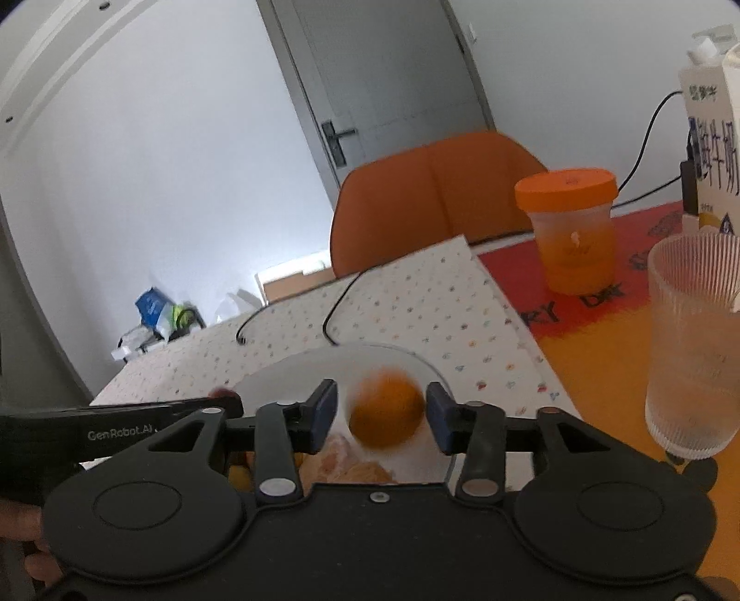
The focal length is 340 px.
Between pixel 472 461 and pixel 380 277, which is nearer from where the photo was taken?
pixel 472 461

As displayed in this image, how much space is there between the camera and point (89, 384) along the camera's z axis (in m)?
2.053

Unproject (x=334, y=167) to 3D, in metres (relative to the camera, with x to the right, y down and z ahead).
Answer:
(-0.222, -0.660, 1.535)

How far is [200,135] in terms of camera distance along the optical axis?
56.71 inches

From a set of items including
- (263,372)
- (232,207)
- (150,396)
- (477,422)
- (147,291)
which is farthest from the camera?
(147,291)

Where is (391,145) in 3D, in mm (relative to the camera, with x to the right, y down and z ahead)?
(48, -753, 1494)

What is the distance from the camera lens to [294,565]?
0.037 m

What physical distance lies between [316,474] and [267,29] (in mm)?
1849

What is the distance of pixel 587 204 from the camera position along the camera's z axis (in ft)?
0.784

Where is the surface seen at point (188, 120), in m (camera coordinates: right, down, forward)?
(-1.005, -0.970, 1.399)

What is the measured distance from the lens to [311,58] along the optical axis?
1.299m

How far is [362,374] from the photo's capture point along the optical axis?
0.820ft

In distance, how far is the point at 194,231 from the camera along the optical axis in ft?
5.442

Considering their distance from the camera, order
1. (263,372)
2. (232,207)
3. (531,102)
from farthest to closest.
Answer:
1. (232,207)
2. (531,102)
3. (263,372)

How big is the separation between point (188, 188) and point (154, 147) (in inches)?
13.53

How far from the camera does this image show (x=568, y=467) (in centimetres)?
5.8

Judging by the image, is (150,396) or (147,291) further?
(147,291)

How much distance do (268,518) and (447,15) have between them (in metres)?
1.867

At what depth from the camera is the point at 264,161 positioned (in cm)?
152.3

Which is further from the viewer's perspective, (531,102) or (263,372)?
(531,102)

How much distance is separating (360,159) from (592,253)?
1.443 meters

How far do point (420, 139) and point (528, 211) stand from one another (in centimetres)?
138.9

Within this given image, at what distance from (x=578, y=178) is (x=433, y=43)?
151.2cm
